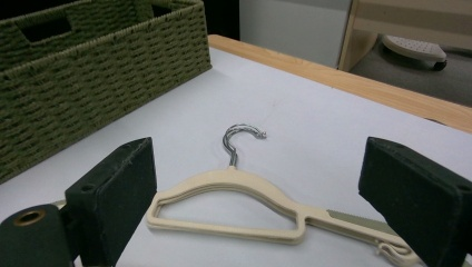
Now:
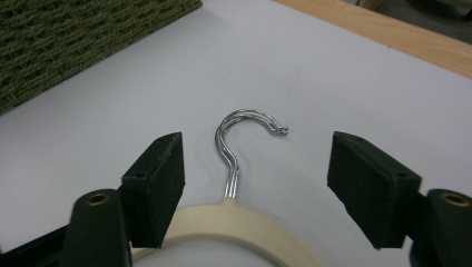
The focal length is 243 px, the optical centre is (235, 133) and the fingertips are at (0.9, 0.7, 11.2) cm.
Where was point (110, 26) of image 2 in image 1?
[156, 81]
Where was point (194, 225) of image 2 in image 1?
[212, 179]
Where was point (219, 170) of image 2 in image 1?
[226, 157]
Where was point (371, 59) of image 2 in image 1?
[320, 95]
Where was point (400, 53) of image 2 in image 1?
[339, 91]
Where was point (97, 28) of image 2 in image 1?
[149, 82]
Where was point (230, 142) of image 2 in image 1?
[232, 143]
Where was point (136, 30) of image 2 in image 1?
[171, 83]
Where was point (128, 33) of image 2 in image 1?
[166, 85]
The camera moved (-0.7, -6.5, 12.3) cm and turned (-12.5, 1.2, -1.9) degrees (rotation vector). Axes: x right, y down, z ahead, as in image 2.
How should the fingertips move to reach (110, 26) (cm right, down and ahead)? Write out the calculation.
Same point in image 1: (156, 81)
Lens distortion: small
Corrected for the turn = (156, 81) rotated by (12.5, -1.2, 1.9) degrees = (147, 18)
Parallax in x = 147 − 110 = 37 px
Pixels from centre = 147 − 235 = -88 px
Depth = (focal length × move right − pixels from centre × move ahead) / parallax = (243 × (-0.7) − (-88) × 12.3) / 37 = (-170.1 − (-1082.4)) / 37 = 912.3 / 37 = 24.7 cm
Right of the camera ≈ -12.9 cm
Down from the camera ≈ -11.0 cm
Offset = (right, down, depth) − fingertips = (-12.9, -11.0, 24.7) − (0.9, 0.7, 11.2) = (-13.8, -11.7, 13.5) cm
Would closing now pinch that exact spot? no
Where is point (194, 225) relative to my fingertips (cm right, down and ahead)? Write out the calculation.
Same point in image 1: (212, 179)
Lens distortion: small
Corrected for the turn = (212, 179) rotated by (12.5, -1.2, 1.9) degrees = (207, 125)
Parallax in y = 125 − 225 = -100 px
Pixels from centre = 125 − 133 = -8 px
Depth = (focal length × move down − pixels from centre × move ahead) / parallax = (243 × (-6.5) − (-8) × 12.3) / (-100) = (-1579.5 − (-98.4)) / (-100) = -1481.1 / (-100) = 14.8 cm
Right of the camera = (x − centre x) × depth / focal length = (194 − 235) × 14.8 / 243 = -2.5 cm
Down from the camera = (y − centre y) × depth / focal length = (225 − 133) × 14.8 / 243 = 5.6 cm
Offset = (right, down, depth) − fingertips = (-2.5, 5.6, 14.8) − (0.9, 0.7, 11.2) = (-3.4, 4.9, 3.6) cm
Would closing now pinch that exact spot? no
